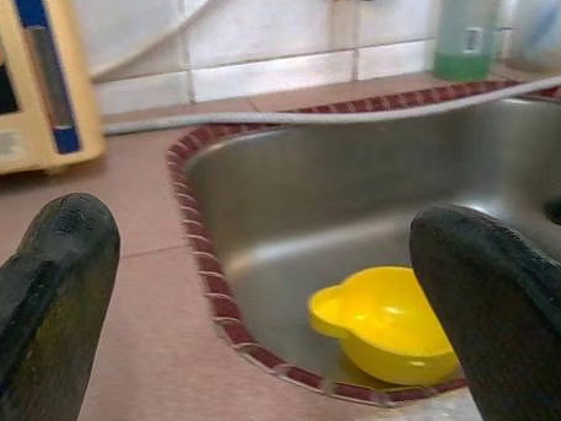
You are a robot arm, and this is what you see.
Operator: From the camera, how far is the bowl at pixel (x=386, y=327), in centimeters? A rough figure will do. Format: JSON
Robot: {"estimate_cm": 41}
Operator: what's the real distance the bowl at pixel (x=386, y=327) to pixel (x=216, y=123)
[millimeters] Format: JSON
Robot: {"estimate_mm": 236}
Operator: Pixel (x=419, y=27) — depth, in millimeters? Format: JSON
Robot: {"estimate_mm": 573}
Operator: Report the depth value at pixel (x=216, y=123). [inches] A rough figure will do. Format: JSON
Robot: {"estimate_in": 18}
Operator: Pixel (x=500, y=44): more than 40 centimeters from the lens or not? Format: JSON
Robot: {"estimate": true}
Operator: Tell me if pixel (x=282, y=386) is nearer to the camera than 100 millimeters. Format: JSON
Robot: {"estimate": false}
